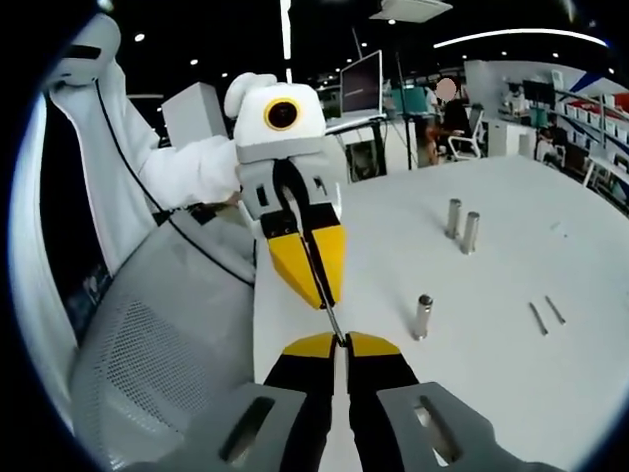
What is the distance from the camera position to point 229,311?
271mm

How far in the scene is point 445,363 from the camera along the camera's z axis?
6.00 inches

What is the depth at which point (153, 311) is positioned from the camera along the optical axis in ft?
0.571

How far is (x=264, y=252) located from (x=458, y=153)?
2277 mm

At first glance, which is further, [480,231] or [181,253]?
[480,231]

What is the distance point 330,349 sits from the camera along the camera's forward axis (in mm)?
88

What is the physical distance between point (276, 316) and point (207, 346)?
3.99 inches

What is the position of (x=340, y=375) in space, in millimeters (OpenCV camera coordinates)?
(24, 138, 178)

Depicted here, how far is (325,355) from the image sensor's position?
0.267ft

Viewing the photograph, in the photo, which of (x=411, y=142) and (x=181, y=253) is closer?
(x=181, y=253)

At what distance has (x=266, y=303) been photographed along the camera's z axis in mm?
289

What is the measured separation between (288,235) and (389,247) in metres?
0.239

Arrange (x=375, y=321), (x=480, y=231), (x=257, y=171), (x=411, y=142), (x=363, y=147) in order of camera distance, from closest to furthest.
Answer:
(x=257, y=171) → (x=375, y=321) → (x=480, y=231) → (x=411, y=142) → (x=363, y=147)

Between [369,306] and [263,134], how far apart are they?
21.7 cm

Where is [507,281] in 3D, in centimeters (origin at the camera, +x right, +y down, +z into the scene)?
(26.1, 6.2, 19.5)

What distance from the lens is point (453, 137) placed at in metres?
1.672

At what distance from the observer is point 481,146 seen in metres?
2.435
